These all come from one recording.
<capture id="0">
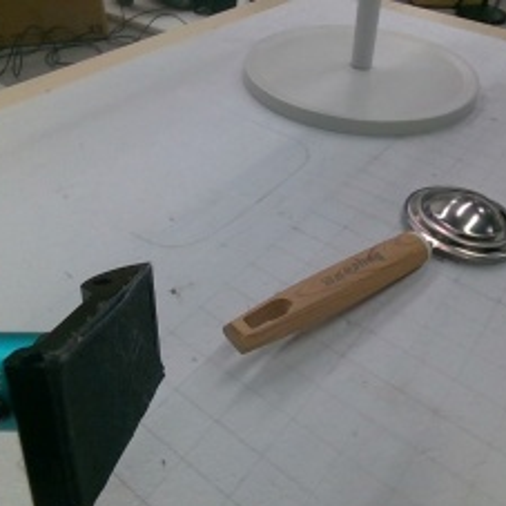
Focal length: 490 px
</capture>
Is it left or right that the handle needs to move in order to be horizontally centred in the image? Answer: Left.
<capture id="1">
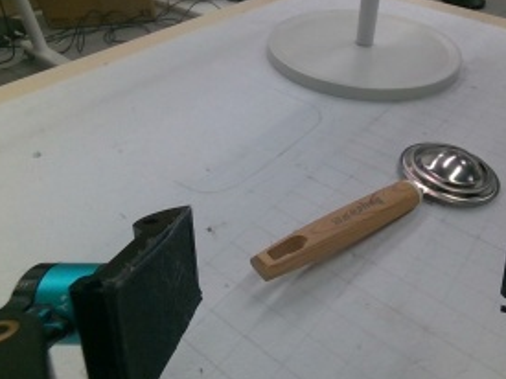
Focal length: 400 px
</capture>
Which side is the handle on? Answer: Right.
